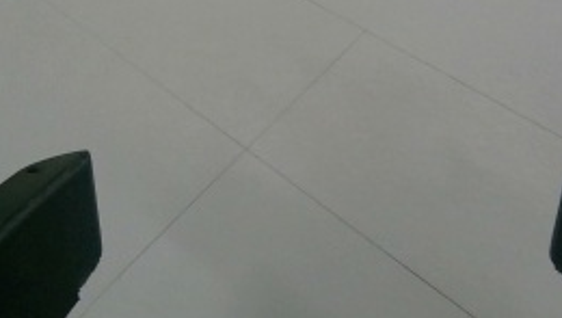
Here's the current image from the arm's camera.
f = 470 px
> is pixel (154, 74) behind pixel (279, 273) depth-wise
Yes
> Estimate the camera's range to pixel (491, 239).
Approximately 18.8 cm.
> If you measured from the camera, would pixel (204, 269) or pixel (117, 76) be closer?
The closer one is pixel (204, 269).
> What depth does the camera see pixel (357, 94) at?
22.6 cm from the camera.
